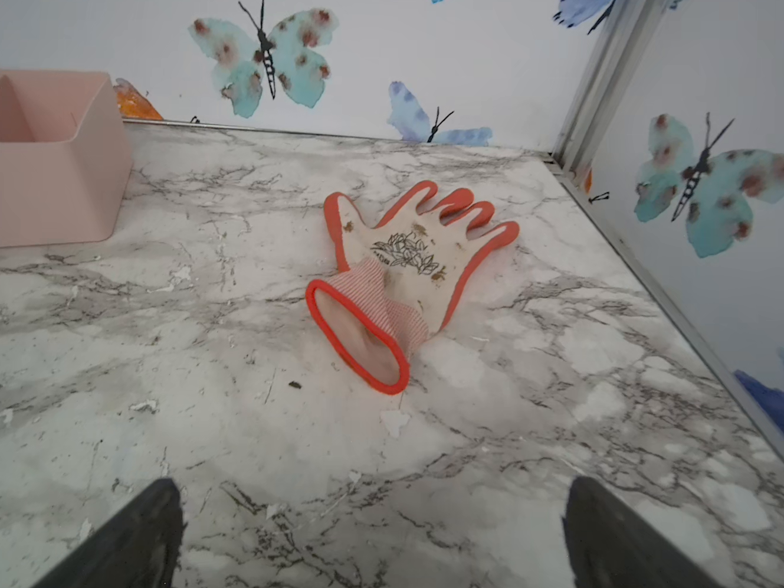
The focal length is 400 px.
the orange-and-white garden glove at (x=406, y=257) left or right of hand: right
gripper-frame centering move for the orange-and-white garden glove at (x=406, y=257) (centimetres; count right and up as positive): (2.8, -2.3)
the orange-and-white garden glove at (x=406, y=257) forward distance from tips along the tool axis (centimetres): 18.9
